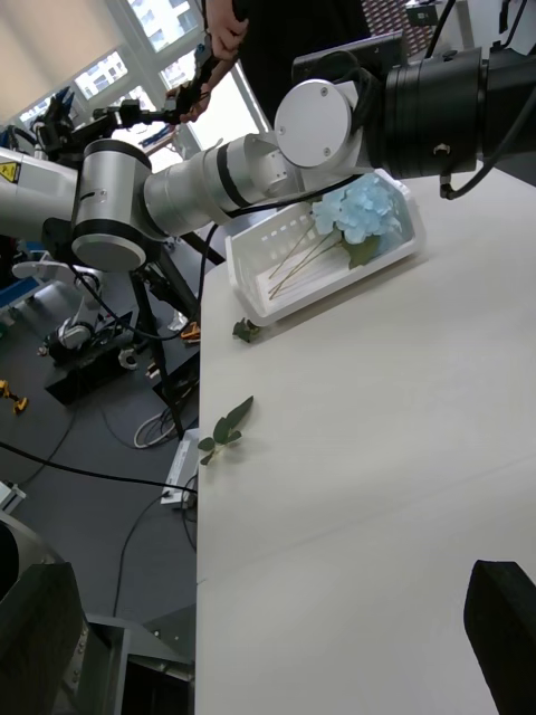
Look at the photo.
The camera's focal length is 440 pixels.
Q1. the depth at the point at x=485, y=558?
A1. 423mm.

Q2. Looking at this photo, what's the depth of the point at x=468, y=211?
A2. 855mm.

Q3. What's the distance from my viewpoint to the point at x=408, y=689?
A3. 381mm.

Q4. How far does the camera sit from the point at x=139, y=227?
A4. 467mm.

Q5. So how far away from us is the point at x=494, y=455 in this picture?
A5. 492mm.

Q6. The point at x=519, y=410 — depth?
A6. 514mm.

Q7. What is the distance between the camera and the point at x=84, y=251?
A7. 459mm.

